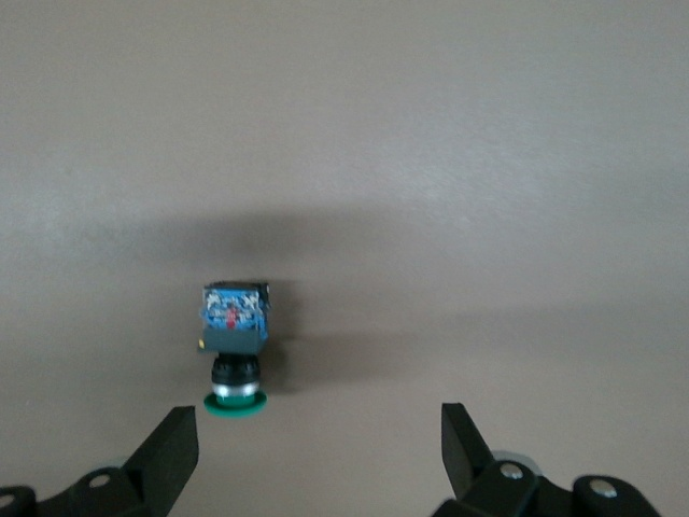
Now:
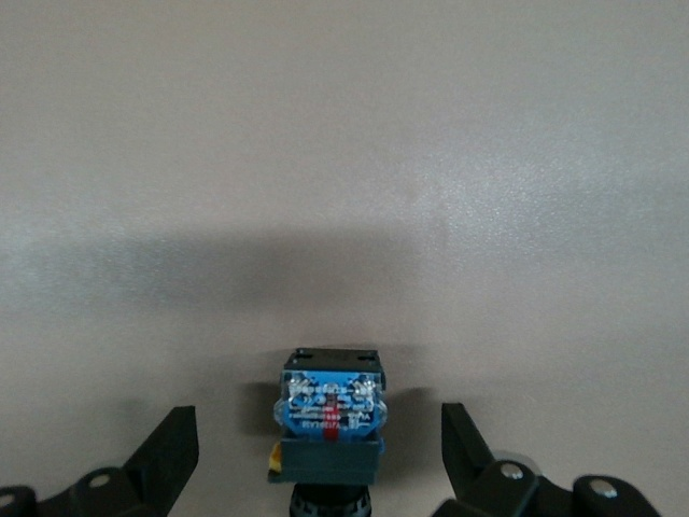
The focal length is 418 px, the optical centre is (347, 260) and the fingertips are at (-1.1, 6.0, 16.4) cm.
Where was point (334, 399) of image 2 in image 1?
[232, 305]
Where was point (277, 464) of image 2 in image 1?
[202, 343]
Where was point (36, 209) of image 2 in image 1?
[60, 193]
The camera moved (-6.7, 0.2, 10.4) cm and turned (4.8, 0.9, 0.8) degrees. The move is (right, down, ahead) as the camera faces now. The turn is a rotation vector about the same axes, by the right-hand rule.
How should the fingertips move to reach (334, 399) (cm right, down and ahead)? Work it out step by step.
Match in image 1: (232, 305)
Lens distortion: small
With the camera's turn undone = (232, 305) rotated by (-4.8, -0.9, -0.8) degrees = (224, 343)
Shift in x = 224 − 334 = -110 px
Pixels from centre = 224 − 347 = -123 px
Depth = (focal length × move right − pixels from centre × move ahead) ÷ shift = (418 × (-6.7) − (-123) × 10.4) ÷ (-110) = (-2800.6 − (-1279.2)) ÷ (-110) = -1521.4 ÷ (-110) = 13.8 cm
Right of the camera = (x − centre x) × depth ÷ focal length = (334 − 347) × 13.8 ÷ 418 = -0.4 cm
Down from the camera = (y − centre y) × depth ÷ focal length = (399 − 260) × 13.8 ÷ 418 = 4.6 cm
Offset = (right, down, depth) − fingertips = (-0.4, 4.6, 13.8) − (-1.1, 6.0, 16.4) = (0.7, -1.4, -2.6) cm
If I closed now, would that point be between the fingertips? maybe
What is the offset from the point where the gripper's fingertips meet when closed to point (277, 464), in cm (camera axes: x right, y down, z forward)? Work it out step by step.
Match in image 1: (202, 343)
Lens distortion: small
With the camera's turn undone = (202, 343) rotated by (-4.8, -0.9, -0.8) degrees = (193, 383)
Shift in x = 193 − 277 = -84 px
Pixels from centre = 193 − 347 = -154 px
Depth = (focal length × move right − pixels from centre × move ahead) ÷ shift = (418 × (-6.7) − (-154) × 10.4) ÷ (-84) = (-2800.6 − (-1601.6)) ÷ (-84) = -1199 ÷ (-84) = 14.3 cm
Right of the camera = (x − centre x) × depth ÷ focal length = (277 − 347) × 14.3 ÷ 418 = -2.4 cm
Down from the camera = (y − centre y) × depth ÷ focal length = (464 − 260) × 14.3 ÷ 418 = 7.0 cm
Offset = (right, down, depth) − fingertips = (-2.4, 7.0, 14.3) − (-1.1, 6.0, 16.4) = (-1.3, 1.0, -2.1) cm
If I closed now, would that point be between the fingertips? yes
